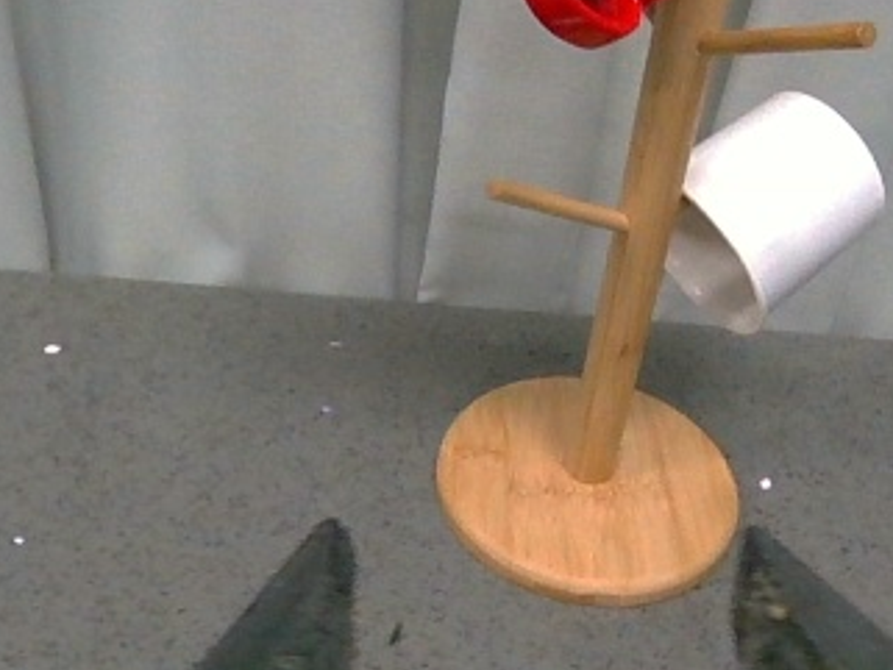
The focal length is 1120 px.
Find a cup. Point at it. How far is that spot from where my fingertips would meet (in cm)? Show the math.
Where the fingertips would meet: pixel (541, 559), depth ≈ 10.2 cm
Cup: pixel (783, 187), depth ≈ 39.7 cm
Forward = object depth − fingertip depth = 39.7 − 10.2 = 29.5 cm
Right of the fingertips ≈ 11.6 cm
Down from the fingertips ≈ -7.9 cm
Distance = √(forward² + right² + down²) = √(29.5² + 11.6² + (-7.9)²) = 32.7 cm
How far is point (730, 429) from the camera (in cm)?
53.2
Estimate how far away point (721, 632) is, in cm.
43.0
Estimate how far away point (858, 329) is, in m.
0.61
